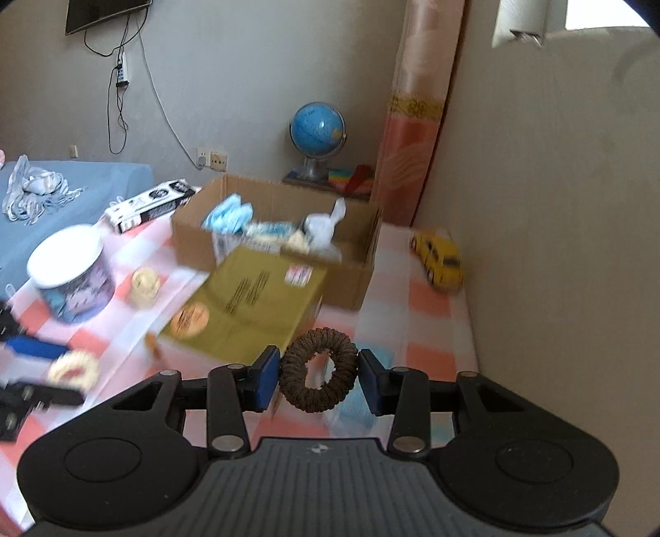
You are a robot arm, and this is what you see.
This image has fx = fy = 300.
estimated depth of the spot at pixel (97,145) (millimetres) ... 1343
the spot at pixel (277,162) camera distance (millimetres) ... 1289
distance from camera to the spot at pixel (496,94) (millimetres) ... 354
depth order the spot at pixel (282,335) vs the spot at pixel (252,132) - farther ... spot at pixel (252,132)
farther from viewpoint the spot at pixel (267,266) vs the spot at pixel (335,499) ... spot at pixel (267,266)
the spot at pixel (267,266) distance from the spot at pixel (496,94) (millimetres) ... 434
